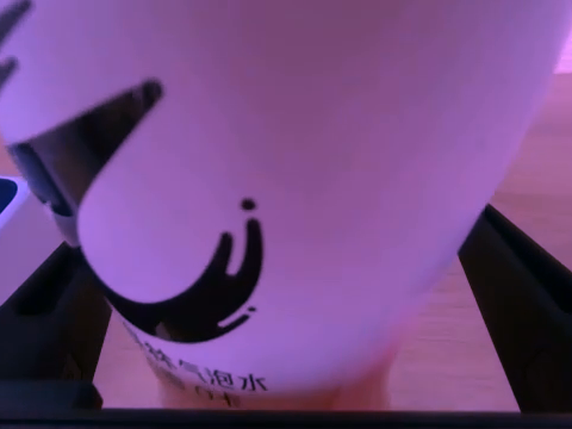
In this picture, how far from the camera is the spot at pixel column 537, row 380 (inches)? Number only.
3.2
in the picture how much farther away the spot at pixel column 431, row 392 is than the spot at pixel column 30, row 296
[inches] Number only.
3.3
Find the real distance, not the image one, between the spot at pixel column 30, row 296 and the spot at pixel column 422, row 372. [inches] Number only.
5.8
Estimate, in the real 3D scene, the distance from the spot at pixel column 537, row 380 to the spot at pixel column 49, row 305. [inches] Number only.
3.9
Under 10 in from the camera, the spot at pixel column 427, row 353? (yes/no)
yes
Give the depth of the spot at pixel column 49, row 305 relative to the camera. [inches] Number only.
3.0
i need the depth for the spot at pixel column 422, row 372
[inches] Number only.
6.5
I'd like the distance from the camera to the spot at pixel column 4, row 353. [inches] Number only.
2.5
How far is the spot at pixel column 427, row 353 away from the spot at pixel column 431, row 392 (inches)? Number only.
0.7
